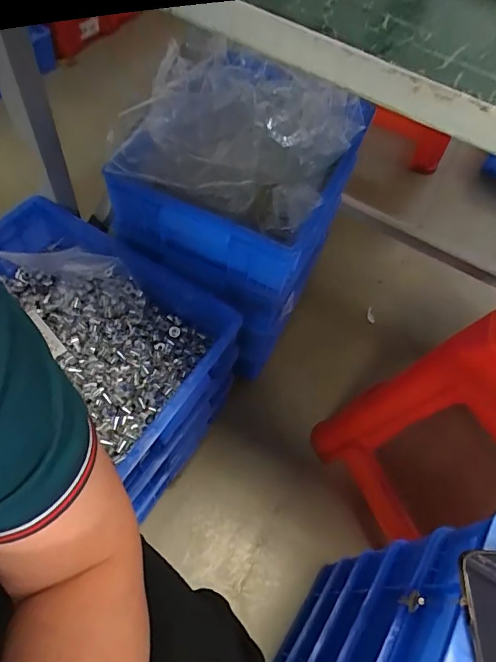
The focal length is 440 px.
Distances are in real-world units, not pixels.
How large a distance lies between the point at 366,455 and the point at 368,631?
28.5 centimetres

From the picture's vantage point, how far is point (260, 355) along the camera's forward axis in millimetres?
781

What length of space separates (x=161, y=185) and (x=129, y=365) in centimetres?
24.8

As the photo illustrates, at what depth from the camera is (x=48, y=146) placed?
587 millimetres

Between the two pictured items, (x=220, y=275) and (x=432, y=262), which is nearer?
(x=220, y=275)

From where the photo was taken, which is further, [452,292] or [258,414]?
[452,292]

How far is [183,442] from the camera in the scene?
0.676 m

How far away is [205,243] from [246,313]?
0.399ft

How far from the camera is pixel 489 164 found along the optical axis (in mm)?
1241

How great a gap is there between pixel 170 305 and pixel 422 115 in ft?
1.696

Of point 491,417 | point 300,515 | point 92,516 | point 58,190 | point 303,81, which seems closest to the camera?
point 92,516

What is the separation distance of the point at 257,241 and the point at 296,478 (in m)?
0.480

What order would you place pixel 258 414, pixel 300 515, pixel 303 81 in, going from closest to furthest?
pixel 303 81 → pixel 300 515 → pixel 258 414

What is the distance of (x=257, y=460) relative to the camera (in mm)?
848

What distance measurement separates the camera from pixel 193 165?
24.61 inches

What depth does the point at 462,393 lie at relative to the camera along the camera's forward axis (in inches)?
20.15

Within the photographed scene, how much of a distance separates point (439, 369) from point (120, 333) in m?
0.433

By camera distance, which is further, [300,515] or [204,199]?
[300,515]

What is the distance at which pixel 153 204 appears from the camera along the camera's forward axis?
59.0 centimetres

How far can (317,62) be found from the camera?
0.200 metres

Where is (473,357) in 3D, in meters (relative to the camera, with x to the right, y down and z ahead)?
(0.240, 0.028, 0.471)

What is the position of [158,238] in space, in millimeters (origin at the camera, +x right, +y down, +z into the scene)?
(-126, -130, 622)

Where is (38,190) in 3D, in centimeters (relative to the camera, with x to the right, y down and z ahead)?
(-31.0, -20.8, 65.5)
